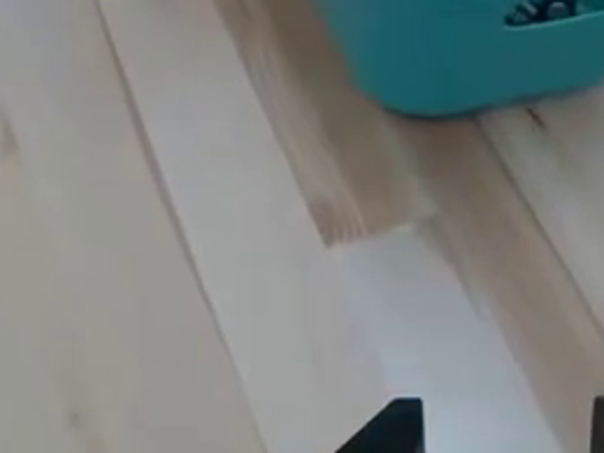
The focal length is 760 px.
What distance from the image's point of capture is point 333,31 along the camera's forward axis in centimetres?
29.4

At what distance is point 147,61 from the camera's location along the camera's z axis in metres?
0.314

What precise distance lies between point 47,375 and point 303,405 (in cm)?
7.8

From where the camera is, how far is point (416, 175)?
28.5 cm

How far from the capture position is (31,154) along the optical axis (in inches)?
11.38

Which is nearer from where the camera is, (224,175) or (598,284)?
(598,284)

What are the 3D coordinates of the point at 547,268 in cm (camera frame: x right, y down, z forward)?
(8.9, 1.5, 26.2)

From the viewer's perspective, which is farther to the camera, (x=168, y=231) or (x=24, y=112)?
(x=24, y=112)

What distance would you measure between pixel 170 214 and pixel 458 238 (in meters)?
0.102

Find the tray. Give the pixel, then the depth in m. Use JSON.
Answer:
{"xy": [502, 22], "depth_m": 0.239}

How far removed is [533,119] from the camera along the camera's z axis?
0.984ft

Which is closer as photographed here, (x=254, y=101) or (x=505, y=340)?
(x=505, y=340)

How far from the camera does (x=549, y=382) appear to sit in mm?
239

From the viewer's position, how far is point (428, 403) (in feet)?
0.774

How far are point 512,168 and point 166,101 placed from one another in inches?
5.28

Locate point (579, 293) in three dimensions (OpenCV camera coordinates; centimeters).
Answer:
(9.9, 2.4, 25.7)

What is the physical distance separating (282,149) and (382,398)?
0.104 m

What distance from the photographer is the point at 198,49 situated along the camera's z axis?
31.7 cm
